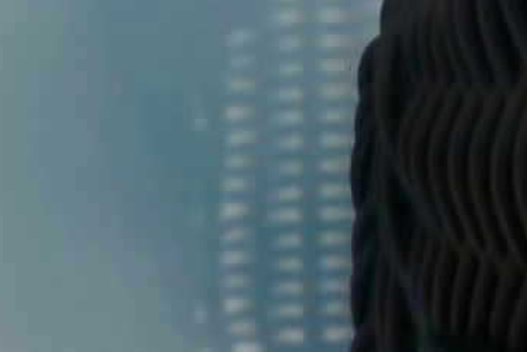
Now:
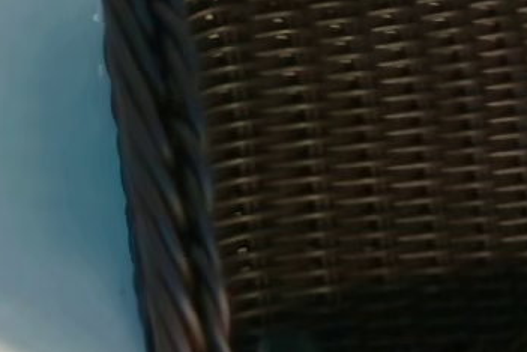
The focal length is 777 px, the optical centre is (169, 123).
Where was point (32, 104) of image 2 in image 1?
out of view
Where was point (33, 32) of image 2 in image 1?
out of view
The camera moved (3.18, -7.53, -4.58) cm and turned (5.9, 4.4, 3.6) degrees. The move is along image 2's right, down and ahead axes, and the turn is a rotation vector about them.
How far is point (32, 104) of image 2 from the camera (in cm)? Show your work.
Match in image 1: out of view, so can't triangulate
Depth by eye ≈ 16.9 cm
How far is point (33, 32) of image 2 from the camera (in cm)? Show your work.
Match in image 1: out of view, so can't triangulate
Depth by eye ≈ 17.0 cm
